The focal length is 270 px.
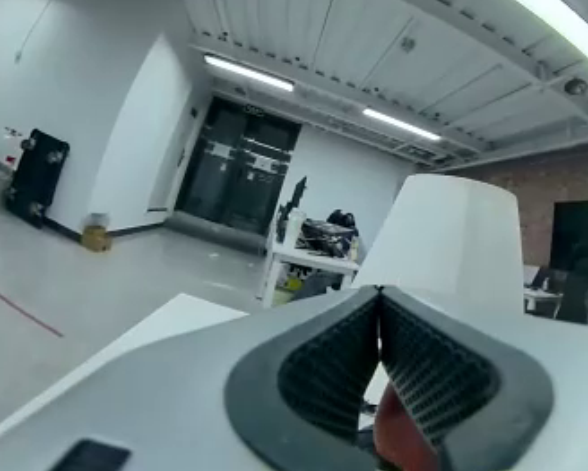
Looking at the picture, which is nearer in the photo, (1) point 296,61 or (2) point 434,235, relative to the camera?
(2) point 434,235

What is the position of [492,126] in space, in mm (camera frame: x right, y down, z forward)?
(2767, -1447, 2913)

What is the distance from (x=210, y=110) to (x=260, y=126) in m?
0.923

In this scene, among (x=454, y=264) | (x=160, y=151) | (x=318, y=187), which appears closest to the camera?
(x=454, y=264)

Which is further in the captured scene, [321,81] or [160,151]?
[160,151]

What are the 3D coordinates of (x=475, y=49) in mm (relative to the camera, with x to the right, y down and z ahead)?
(1456, -1506, 1523)

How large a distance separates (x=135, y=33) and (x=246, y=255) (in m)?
3.377

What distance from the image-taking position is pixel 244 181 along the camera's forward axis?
453.5cm

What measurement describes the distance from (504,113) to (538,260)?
1992 mm

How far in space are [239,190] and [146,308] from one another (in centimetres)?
275.2

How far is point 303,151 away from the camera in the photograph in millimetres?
4257

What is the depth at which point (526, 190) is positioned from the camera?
2811mm

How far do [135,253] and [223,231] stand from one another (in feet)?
5.560

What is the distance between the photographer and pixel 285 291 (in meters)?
2.823

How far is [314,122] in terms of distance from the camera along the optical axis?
4106mm

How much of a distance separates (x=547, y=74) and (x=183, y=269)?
4340mm

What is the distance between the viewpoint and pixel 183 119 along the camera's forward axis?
397.8cm

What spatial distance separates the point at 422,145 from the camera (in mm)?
3790

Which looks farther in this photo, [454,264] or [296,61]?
[296,61]

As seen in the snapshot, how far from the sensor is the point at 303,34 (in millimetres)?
2446

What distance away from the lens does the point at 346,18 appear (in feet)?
6.458

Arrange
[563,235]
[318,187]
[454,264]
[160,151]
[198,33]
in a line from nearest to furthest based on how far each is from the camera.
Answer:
[454,264], [563,235], [198,33], [160,151], [318,187]

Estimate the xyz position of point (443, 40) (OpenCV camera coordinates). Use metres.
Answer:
(1.292, -1.744, 1.751)
